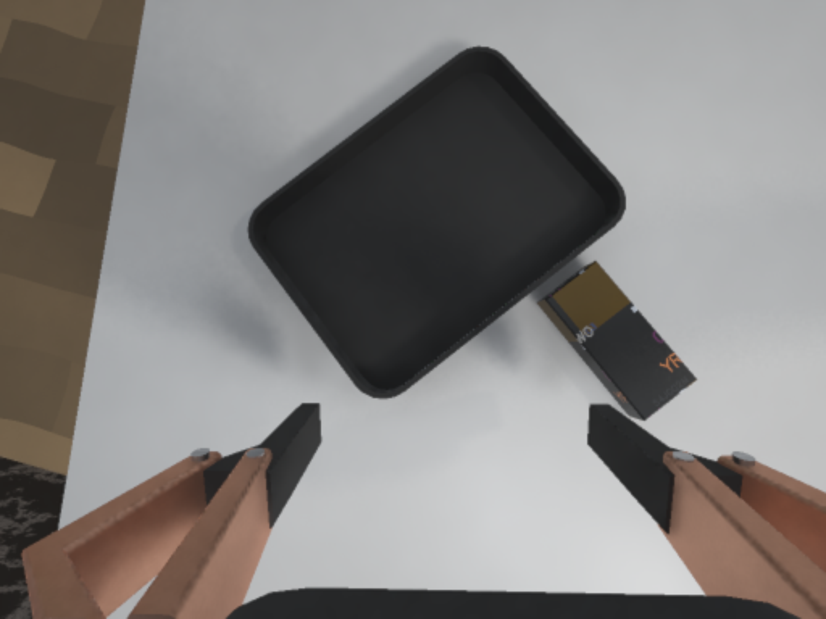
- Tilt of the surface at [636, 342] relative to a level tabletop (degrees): 0
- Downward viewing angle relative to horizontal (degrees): 83
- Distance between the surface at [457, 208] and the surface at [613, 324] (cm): 9
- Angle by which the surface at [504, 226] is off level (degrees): 0
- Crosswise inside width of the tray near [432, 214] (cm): 11
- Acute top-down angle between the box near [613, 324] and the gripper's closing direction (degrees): 53
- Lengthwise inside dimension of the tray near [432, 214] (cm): 15
